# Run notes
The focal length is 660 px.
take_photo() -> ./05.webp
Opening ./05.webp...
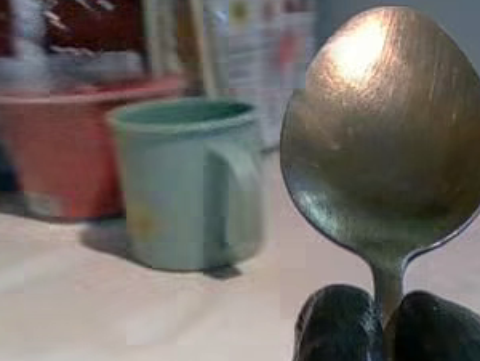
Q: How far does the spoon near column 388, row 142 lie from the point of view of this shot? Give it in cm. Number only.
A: 12.5
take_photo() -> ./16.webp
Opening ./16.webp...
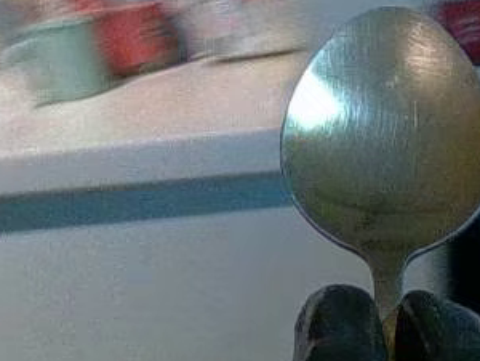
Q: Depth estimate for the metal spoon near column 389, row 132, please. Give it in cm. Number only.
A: 12.3
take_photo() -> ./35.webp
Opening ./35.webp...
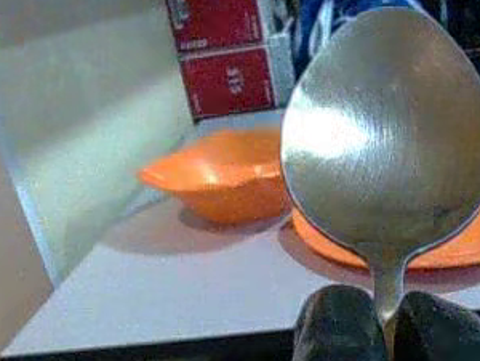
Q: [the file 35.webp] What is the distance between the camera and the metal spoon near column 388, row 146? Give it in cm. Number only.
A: 12.6
